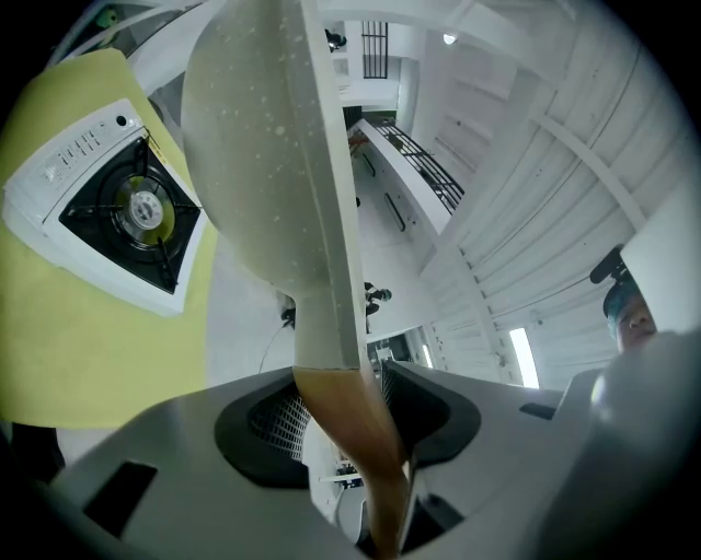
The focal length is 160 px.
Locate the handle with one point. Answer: (353,432)
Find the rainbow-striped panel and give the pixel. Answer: I can't see the rainbow-striped panel here.
